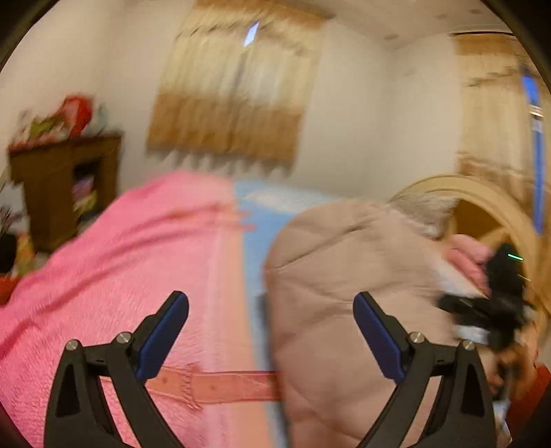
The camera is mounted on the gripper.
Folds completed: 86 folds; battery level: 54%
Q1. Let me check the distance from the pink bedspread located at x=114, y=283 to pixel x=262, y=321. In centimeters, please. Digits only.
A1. 24.7

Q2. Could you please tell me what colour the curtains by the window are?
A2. The curtains are beige.

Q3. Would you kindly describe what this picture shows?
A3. A gripper with two dark fingers is held in front of a crumpled brown cloth and a pink bedspread in a blurry bedroom with curtains and a wooden cabinet.

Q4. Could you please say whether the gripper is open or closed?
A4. The gripper is open.

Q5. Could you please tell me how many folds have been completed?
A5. 86 folds

